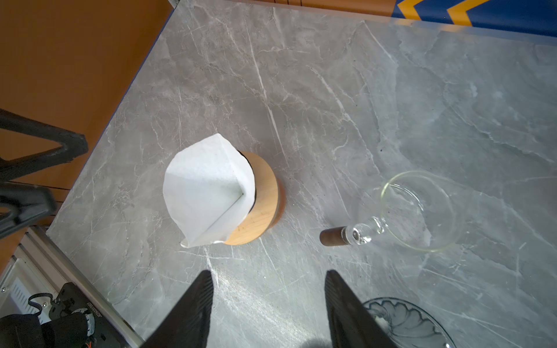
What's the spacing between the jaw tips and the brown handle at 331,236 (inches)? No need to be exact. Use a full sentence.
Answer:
The gap between the jaw tips and the brown handle at 331,236 is about 7 in.
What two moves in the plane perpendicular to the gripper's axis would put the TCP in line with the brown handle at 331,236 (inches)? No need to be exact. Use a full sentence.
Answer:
In the gripper's frame, pointing the fingers straight at the brown handle at 331,236 calls for a shift of 3 in to the right and 4 in down.
